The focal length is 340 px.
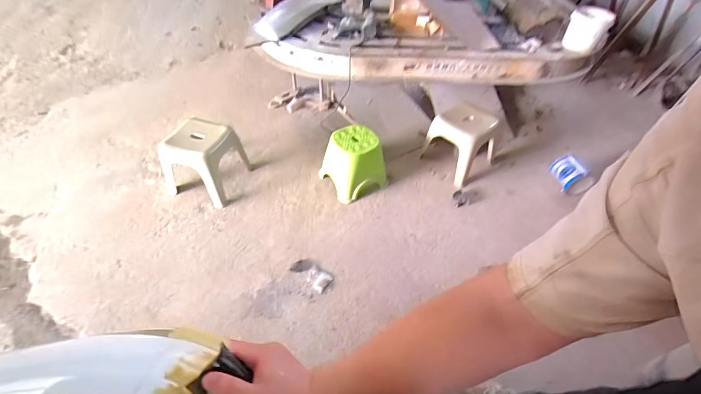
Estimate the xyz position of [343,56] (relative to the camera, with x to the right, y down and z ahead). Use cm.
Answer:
(-3.5, -68.9, 168.6)

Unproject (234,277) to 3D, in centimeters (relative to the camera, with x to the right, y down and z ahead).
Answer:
(-51.1, 35.7, 151.8)

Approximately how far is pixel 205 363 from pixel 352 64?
158.3cm

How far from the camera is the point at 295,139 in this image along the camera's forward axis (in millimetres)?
2057

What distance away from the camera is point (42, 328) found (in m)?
1.356

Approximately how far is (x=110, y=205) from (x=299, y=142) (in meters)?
1.042

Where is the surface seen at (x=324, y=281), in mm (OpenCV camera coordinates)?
(-115, 368, 1504)

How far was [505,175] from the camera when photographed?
1989 millimetres

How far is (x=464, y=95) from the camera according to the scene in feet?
8.164

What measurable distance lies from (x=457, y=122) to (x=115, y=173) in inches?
74.38

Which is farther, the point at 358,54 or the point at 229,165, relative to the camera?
the point at 229,165

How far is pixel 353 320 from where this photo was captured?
4.550ft

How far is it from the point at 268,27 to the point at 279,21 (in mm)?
78

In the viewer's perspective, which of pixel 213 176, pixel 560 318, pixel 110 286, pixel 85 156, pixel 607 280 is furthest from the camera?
pixel 85 156

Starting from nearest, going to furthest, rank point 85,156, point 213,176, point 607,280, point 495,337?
point 607,280 → point 495,337 → point 213,176 → point 85,156

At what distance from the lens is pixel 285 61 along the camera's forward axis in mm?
1808

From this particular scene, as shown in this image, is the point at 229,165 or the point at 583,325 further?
the point at 229,165

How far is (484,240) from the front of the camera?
1.663m

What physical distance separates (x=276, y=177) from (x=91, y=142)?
1.157 metres

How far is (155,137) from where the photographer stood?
83.74 inches

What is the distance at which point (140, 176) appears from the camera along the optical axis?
6.236 ft

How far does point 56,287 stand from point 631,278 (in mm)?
1889

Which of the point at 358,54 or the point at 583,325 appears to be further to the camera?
the point at 358,54
